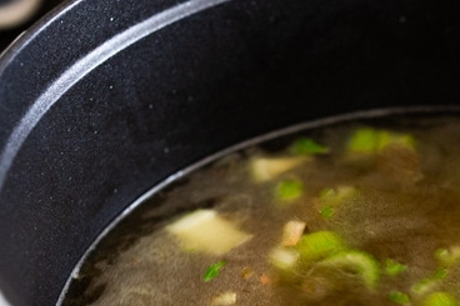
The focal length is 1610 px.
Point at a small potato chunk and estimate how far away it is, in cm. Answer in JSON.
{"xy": [208, 232], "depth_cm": 49.1}
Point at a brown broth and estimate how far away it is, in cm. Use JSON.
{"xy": [456, 289], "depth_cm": 46.0}
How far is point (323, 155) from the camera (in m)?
0.525
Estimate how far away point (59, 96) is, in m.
0.440
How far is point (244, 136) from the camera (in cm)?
52.8
